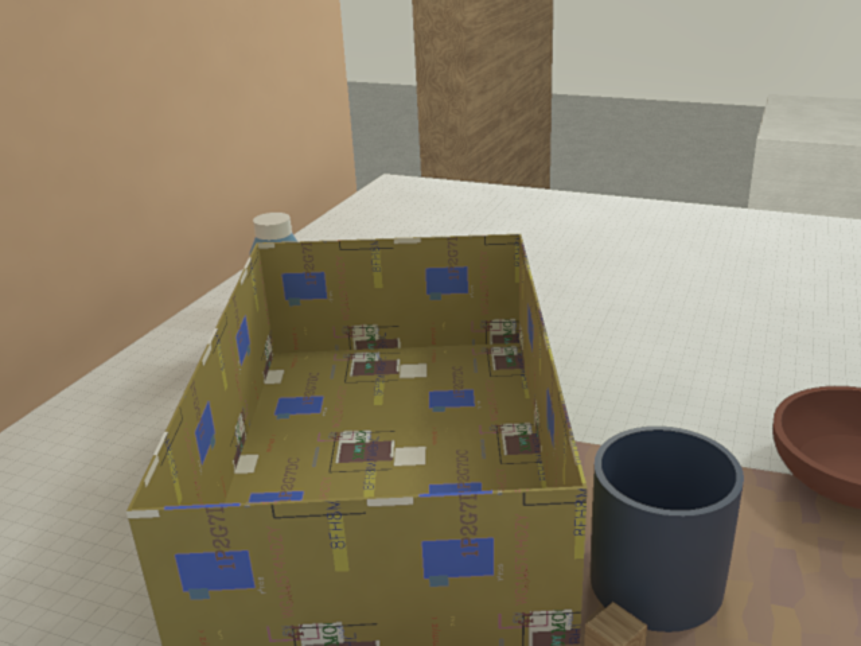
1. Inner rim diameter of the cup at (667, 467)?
6.6 cm
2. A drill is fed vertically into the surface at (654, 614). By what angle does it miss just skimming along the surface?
2 degrees
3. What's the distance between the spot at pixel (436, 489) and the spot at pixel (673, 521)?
18.0 cm
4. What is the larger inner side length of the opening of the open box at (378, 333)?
30.8 cm
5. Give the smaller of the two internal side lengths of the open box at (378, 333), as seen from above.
19.8 cm
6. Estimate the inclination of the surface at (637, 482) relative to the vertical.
1 degree
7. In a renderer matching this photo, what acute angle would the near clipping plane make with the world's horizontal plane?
63 degrees
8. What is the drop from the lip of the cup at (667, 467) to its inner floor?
7.0 cm
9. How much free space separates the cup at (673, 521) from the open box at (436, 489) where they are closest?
1.1 cm
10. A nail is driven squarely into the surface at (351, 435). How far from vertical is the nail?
0 degrees
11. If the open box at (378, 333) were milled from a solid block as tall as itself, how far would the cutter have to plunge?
9.5 cm
